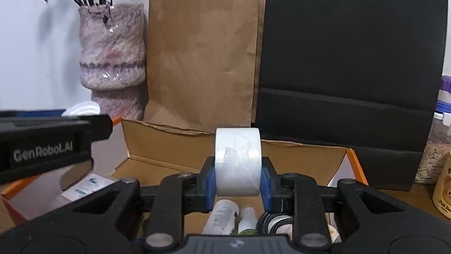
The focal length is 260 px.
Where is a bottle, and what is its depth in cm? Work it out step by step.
Location: (220, 223)
Edges: (209, 215), (236, 222)
Apparent span = sqrt((236 - 209)^2 + (222 - 215)^2) = 28 px
Physical span: about 2.8 cm
Depth = focal length * physical span / apparent span = 260 * 2.8 / 28 = 26.0 cm
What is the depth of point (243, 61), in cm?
39.9
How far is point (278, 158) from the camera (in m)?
0.33
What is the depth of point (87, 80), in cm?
40.7
